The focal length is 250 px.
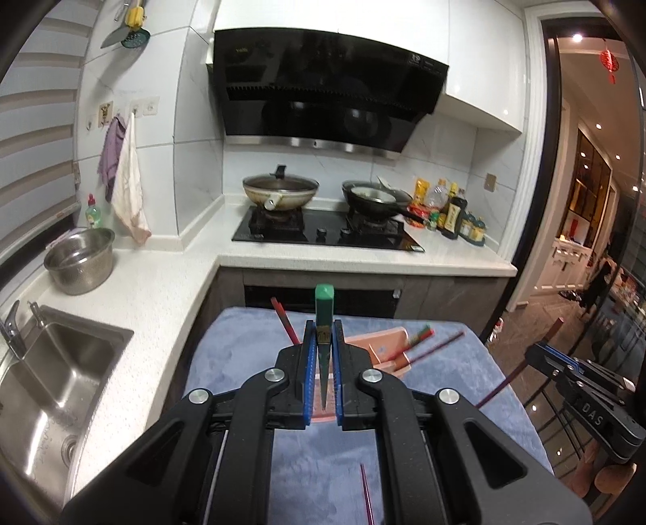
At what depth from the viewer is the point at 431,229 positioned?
1.274 m

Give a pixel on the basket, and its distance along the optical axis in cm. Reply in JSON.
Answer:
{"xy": [384, 347], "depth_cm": 40.8}

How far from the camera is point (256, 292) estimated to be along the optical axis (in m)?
0.866

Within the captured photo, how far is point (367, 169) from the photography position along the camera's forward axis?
1266mm

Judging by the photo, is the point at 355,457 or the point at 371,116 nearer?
the point at 355,457

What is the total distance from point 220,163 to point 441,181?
1.204 metres

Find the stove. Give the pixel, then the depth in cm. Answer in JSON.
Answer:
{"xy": [327, 232], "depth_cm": 102.6}

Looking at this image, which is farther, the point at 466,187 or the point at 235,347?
the point at 466,187

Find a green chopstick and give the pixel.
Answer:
(324, 311)

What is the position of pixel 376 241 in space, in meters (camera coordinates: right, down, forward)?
(0.218, -0.082, 0.995)

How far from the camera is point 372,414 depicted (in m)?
0.063

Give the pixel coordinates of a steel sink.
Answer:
[53,380]

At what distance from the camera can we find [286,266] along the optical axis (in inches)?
31.86

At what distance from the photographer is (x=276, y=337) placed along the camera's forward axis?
0.554m

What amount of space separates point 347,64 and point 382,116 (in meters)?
0.346

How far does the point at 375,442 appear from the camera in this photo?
1.104 feet

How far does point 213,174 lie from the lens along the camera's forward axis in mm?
1025

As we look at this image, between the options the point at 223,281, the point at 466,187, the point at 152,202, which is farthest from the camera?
the point at 466,187

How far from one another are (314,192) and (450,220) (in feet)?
2.355

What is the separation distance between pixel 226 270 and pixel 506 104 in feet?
4.690

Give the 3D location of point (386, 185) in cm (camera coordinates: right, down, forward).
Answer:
(26.2, -31.5, 97.6)
